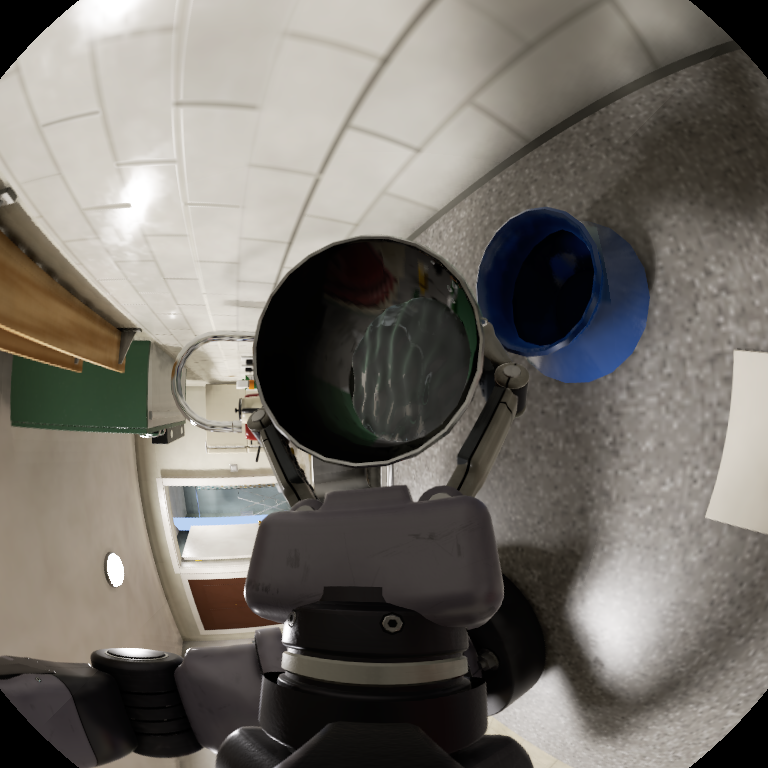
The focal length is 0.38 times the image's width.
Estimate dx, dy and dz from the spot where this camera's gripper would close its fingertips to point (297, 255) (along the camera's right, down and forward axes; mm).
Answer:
(-134, -190, 287)

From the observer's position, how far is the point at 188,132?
14.9 cm

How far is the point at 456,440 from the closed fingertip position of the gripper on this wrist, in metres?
0.195

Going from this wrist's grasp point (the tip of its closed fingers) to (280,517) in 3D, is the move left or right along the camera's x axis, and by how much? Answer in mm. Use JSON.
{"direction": "left", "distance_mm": 23}

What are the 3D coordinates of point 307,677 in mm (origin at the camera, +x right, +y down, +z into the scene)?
(-13, 49, 31)

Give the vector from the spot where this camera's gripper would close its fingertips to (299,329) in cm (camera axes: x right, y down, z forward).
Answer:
(-3.5, -1.3, -1.0)

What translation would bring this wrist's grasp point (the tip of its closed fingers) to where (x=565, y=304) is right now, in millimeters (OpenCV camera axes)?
(132, -48, 52)

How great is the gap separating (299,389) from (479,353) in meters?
0.075

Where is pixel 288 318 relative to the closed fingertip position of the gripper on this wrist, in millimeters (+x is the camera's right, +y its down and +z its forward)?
(-36, -16, -21)

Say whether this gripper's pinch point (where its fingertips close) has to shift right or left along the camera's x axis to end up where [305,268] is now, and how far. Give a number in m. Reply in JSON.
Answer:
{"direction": "left", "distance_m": 0.027}

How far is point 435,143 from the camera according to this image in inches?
8.09

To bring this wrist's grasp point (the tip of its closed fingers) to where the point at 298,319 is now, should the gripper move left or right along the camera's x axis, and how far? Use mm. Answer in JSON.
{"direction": "left", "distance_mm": 34}

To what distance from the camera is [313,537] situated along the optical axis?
5.5 centimetres

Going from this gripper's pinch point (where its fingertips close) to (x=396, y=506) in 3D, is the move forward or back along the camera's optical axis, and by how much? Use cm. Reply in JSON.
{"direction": "back", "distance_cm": 7.1}

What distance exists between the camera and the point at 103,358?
0.534m

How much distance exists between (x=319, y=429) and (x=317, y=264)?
62 mm

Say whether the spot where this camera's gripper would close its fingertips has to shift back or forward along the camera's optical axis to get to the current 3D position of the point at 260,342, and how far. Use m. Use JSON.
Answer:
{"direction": "back", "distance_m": 0.035}

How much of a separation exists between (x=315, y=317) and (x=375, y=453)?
2.54 inches

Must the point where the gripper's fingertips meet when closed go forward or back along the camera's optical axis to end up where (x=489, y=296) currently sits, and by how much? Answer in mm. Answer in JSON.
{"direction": "forward", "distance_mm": 35}

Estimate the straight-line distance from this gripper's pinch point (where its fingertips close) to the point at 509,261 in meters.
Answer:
0.111
